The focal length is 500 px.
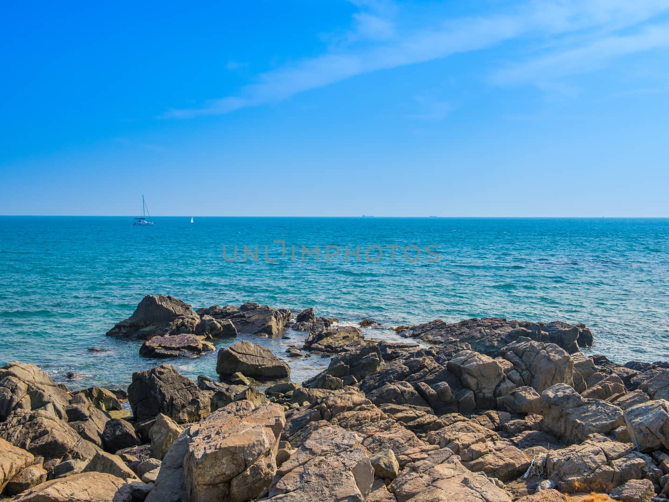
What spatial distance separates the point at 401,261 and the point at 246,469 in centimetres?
6974

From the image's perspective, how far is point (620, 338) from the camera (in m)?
32.6

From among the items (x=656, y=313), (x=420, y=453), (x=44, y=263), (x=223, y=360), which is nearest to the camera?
(x=420, y=453)

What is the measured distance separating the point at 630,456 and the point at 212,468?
936 centimetres

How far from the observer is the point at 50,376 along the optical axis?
2508cm

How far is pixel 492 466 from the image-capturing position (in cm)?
1200

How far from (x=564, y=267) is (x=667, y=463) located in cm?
6295

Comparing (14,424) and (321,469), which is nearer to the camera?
(321,469)

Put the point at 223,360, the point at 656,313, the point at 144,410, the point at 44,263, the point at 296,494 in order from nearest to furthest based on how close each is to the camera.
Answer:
the point at 296,494, the point at 144,410, the point at 223,360, the point at 656,313, the point at 44,263

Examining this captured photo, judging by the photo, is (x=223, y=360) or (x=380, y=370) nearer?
(x=380, y=370)

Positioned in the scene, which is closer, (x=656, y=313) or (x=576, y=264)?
(x=656, y=313)

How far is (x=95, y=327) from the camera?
35.7 meters

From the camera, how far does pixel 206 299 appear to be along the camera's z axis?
4740cm

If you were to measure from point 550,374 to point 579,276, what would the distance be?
47.0 meters

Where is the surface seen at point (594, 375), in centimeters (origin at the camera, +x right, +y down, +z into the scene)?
(1001, 482, 1932)

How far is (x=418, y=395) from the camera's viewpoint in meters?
17.5

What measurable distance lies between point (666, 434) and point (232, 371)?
19505mm

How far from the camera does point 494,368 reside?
59.4 ft

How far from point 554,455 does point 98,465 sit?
10810 millimetres

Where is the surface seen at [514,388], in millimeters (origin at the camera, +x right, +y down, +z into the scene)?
(6308, 4835, 17519)

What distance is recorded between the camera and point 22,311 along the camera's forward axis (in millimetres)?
38557

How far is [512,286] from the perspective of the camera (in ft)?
173

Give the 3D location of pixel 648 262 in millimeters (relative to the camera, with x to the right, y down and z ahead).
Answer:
(46315, 1717, 73993)
